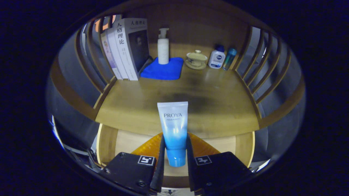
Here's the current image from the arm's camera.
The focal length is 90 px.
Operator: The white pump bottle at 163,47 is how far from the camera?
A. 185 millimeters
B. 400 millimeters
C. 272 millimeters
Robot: C. 272 millimeters
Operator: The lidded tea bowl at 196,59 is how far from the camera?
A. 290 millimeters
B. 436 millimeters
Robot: A. 290 millimeters
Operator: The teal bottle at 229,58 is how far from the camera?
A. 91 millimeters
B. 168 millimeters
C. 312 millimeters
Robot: C. 312 millimeters
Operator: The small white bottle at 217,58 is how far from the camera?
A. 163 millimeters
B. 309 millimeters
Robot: B. 309 millimeters
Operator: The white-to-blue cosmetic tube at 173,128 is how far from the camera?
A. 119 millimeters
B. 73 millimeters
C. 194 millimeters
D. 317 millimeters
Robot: A. 119 millimeters
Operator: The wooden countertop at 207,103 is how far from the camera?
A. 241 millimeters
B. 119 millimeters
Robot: A. 241 millimeters
